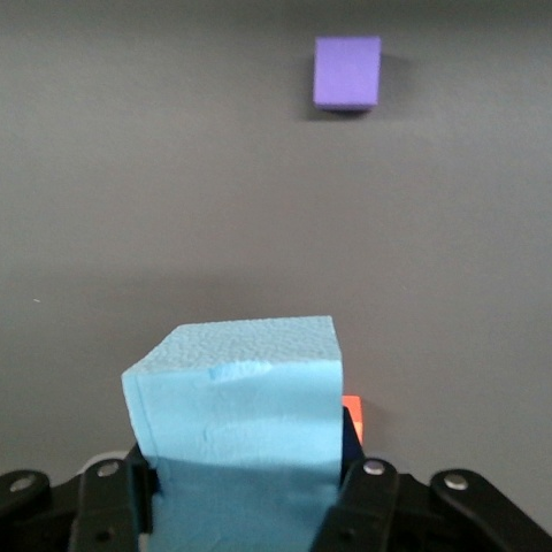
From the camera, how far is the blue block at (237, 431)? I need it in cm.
Around 12.4 centimeters.
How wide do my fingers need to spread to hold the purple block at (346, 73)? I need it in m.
I'd estimate 0.065 meters.
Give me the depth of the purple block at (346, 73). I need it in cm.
I'd say 43.3 centimeters.
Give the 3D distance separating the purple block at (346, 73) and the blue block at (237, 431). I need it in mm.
They're about 402 millimeters apart.
